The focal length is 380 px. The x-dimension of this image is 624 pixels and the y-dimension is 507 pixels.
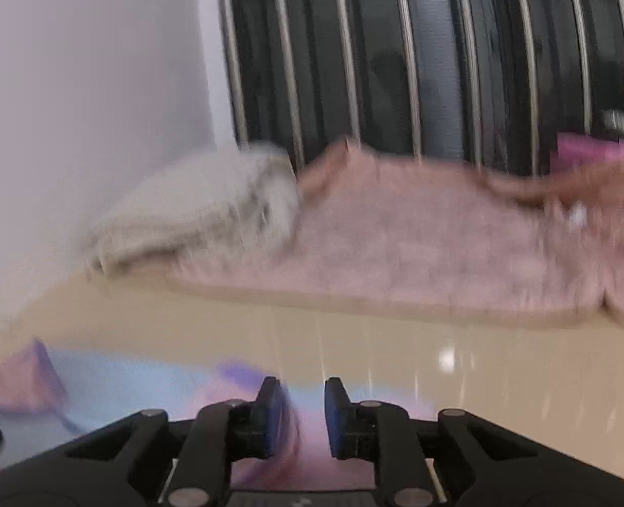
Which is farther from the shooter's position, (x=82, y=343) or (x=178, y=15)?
(x=178, y=15)

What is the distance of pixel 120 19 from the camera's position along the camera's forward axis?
609mm

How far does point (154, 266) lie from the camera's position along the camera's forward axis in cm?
51.8

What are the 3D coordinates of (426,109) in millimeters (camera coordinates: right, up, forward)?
(256, 329, 797)

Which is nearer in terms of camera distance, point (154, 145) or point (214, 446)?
point (214, 446)

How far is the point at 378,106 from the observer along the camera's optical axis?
32.27 inches

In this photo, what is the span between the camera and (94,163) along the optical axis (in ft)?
1.960

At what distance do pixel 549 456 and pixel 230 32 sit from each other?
0.985 metres

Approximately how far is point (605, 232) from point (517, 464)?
1.816 ft

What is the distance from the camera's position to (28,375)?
26.9cm

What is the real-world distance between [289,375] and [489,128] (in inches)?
30.68

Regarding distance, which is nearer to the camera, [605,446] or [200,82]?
[605,446]

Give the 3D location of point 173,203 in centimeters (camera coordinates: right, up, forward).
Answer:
(-19.4, 7.3, 51.4)

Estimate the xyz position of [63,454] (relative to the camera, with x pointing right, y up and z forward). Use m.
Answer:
(-0.049, -0.038, 0.056)

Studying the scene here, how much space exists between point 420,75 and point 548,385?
730 mm

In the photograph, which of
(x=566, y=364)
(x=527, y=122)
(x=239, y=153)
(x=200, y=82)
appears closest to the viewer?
(x=566, y=364)

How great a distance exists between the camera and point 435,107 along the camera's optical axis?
791 mm

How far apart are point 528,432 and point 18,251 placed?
0.638m

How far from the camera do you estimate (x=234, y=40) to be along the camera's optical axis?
81.7 centimetres

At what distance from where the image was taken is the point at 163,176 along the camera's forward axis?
603 millimetres

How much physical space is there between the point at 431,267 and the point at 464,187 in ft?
1.391

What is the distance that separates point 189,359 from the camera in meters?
0.291

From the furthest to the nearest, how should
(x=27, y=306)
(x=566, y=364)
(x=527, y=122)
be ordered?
(x=527, y=122) > (x=27, y=306) > (x=566, y=364)
